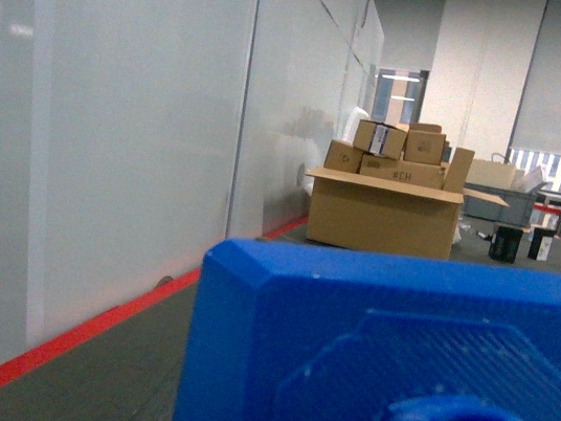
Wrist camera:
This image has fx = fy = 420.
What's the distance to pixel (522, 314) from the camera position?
From the look of it, pixel (522, 314) is 73mm from the camera.

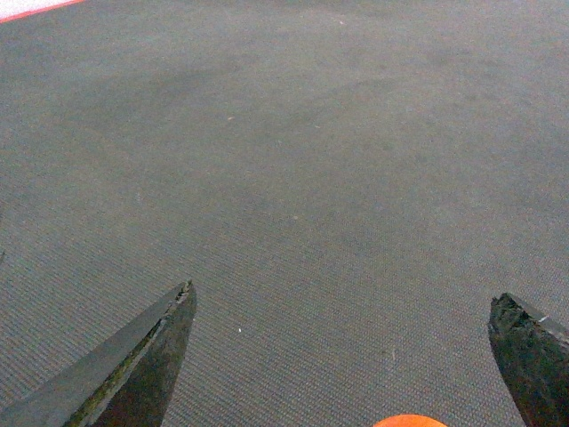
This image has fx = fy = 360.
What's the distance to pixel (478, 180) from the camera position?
From the look of it, pixel (478, 180) is 344mm from the camera.

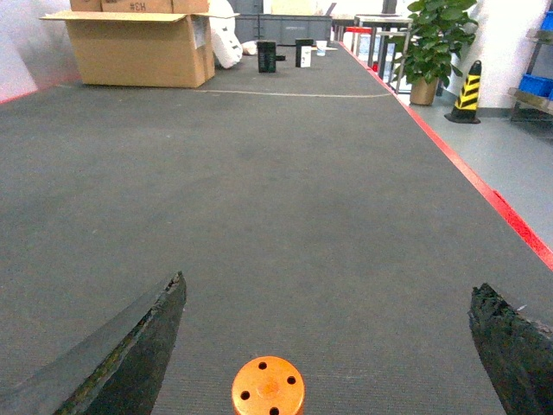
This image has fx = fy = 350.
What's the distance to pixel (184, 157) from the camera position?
From the look of it, pixel (184, 157) is 750mm from the camera.

